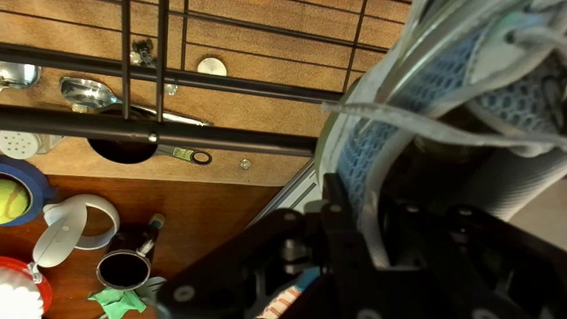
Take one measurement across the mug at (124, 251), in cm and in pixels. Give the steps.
Physical span ~ 6.6 cm
Edge pixels: (107, 248), (151, 258)
Span in pixels = sqrt((151 - 107)**2 + (258 - 248)**2) = 45 px
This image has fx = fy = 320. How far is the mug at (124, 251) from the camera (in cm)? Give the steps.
Depth = focal length * physical span / span in pixels = 320 * 6.6 / 45 = 46.9 cm
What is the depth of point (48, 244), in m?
0.425
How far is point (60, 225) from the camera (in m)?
0.452
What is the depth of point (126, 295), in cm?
57.0
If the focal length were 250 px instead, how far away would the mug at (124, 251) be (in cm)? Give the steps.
Depth = focal length * physical span / span in pixels = 250 * 6.6 / 45 = 36.7 cm
